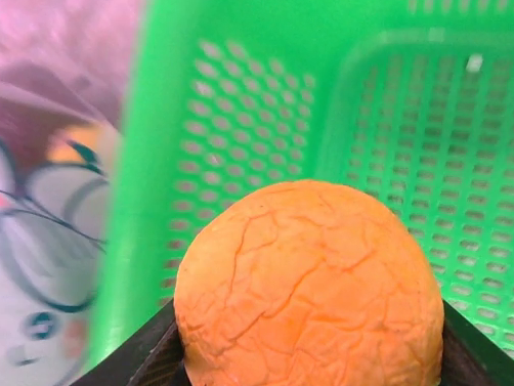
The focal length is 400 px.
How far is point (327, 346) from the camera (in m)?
0.060
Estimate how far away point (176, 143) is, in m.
0.142
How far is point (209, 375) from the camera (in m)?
0.065
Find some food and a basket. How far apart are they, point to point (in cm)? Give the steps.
Food: pixel (308, 301), depth ≈ 6.4 cm
Basket: pixel (427, 62), depth ≈ 18.9 cm
Offset in the image plane ≈ 9.1 cm
Depth offset = 18.9 - 6.4 = 12.5 cm
Distance = √(offset in the image plane² + depth offset²) = √(9.1² + 12.5²) = 15.5 cm
